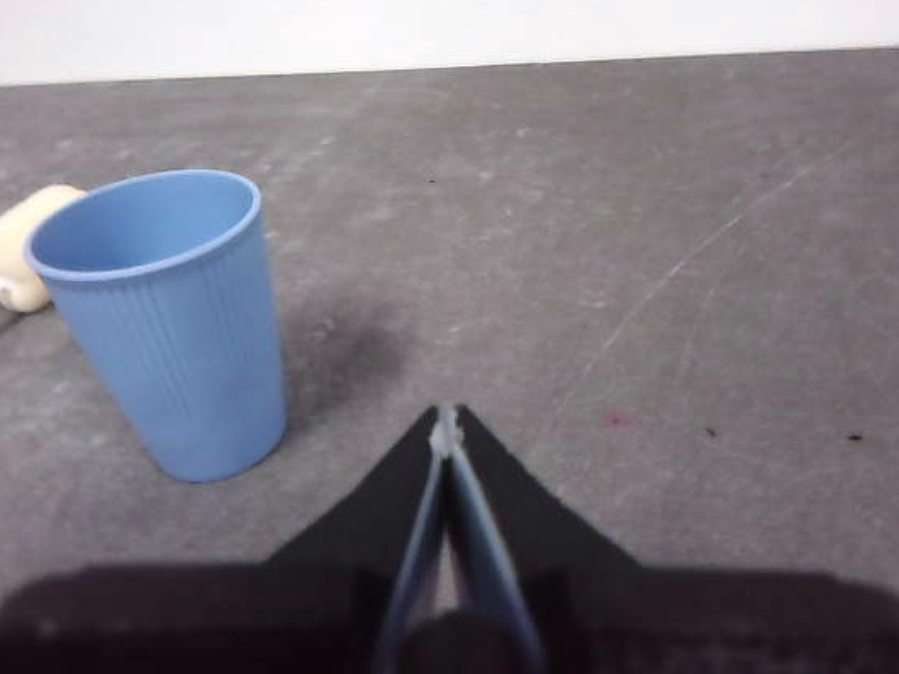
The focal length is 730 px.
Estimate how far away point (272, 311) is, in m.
0.283
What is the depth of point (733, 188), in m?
0.455
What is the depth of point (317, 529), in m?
0.082
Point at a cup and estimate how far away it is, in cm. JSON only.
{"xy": [152, 269], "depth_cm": 22.9}
